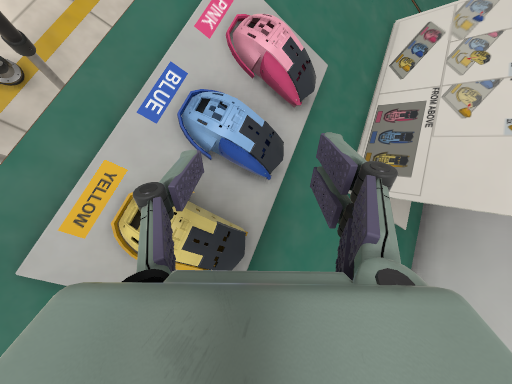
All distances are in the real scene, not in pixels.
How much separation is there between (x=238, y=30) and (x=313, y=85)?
11.6cm

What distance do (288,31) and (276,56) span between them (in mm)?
36

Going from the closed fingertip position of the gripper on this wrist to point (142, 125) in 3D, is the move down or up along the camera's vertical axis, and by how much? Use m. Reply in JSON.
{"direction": "up", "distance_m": 0.051}

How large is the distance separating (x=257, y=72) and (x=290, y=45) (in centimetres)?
4.8

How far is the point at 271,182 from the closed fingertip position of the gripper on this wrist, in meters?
0.12

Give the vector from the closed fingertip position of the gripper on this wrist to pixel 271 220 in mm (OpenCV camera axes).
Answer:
(20, 56, 126)

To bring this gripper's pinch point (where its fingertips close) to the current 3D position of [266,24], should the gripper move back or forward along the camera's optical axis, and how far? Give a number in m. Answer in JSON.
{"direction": "forward", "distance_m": 0.090}

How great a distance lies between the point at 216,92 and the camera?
0.642ft

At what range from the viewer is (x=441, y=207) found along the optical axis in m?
0.41

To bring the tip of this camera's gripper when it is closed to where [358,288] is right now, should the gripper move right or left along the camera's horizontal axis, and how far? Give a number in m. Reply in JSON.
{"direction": "right", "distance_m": 0.019}

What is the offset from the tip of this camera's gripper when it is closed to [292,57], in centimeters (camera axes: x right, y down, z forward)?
(4.2, -14.7, 9.2)

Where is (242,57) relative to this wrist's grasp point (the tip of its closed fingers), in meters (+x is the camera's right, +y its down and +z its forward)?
(-0.019, -0.154, 0.103)

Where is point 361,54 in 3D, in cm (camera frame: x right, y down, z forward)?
(20.7, -26.9, 36.0)

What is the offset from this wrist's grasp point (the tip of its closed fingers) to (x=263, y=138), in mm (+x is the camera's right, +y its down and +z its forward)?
(7, -44, 75)

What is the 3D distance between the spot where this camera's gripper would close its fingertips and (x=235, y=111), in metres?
0.09

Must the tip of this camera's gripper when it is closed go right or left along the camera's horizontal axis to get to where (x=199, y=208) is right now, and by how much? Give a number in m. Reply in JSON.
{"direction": "left", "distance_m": 0.062}

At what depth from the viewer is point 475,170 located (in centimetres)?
24.1

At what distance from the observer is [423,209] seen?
43.4cm

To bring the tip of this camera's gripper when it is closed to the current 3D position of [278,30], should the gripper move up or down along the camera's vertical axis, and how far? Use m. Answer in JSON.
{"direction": "up", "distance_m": 0.173}

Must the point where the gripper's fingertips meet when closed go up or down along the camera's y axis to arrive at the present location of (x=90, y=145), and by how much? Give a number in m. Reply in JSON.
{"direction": "up", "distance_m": 0.029}
